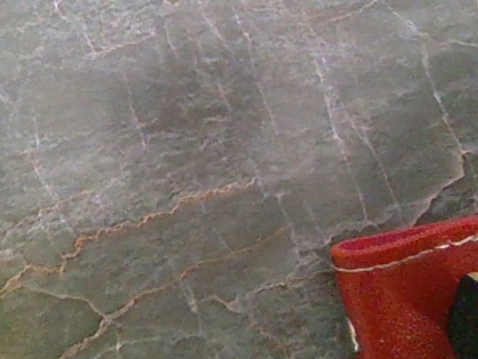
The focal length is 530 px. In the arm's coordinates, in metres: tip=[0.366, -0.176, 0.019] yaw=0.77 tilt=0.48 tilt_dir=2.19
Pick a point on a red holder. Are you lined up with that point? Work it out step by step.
Red holder: at (421, 319)
Going straight down, the gripper lands at: (204, 287)
Gap right in the picture ≈ 0.040 m
Gap up in the picture ≈ -0.005 m
Picture right, in the arm's axes = (cos(yaw), sin(yaw)) = (cos(0.77), sin(0.77)) = (0.718, 0.696)
Picture up, in the arm's axes = (-sin(yaw), cos(yaw)) = (-0.696, 0.718)
Move = gap right × picture right + gap up × picture up = 0.040 × (0.718, 0.696) + (-0.005) × (-0.696, 0.718) = (0.032, 0.024) m
Target = tip + move = (0.366, -0.176) + (0.032, 0.024) = (0.398, -0.152) m
Distance to move = √(0.032² + 0.024²) = 0.040 m
Lined up (within 0.02 m)? 0.040 ≥ 0.02, so no
